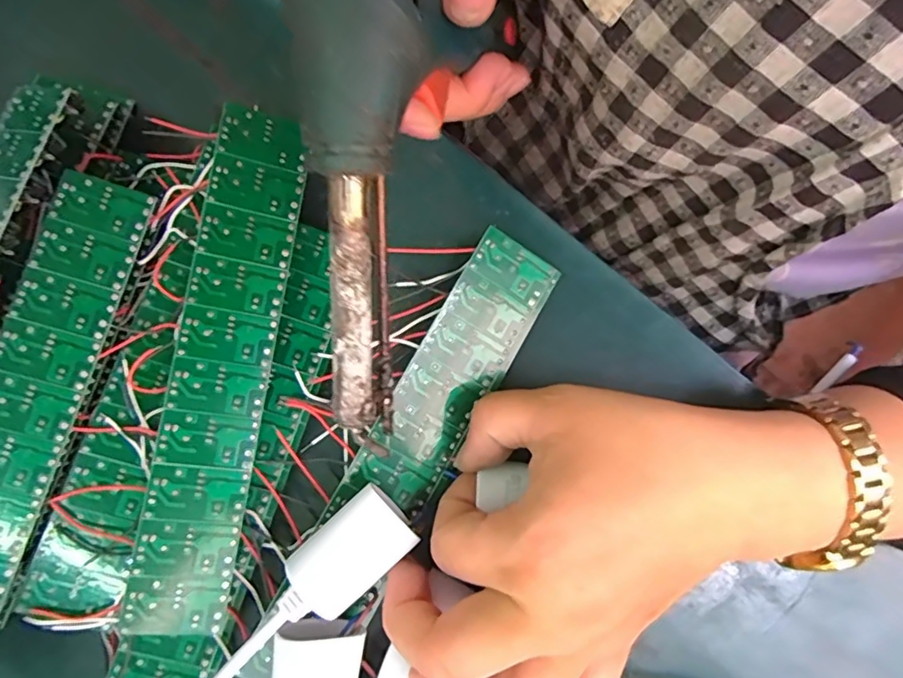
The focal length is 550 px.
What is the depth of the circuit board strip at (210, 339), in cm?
21.5
